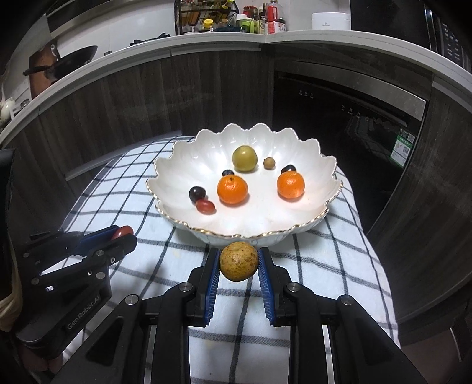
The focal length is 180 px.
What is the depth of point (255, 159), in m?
0.33
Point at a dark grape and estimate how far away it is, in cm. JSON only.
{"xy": [197, 192], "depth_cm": 27.5}
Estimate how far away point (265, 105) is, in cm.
74.7
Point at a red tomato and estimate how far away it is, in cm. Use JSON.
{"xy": [125, 229], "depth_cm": 14.7}
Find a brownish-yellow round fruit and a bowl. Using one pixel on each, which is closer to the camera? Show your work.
Brownish-yellow round fruit: at (238, 258), depth ≈ 10.7 cm
Bowl: at (261, 221), depth ≈ 25.4 cm
Compare the depths: 10.7 < 25.4
Closer: brownish-yellow round fruit
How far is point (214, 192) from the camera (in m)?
0.31
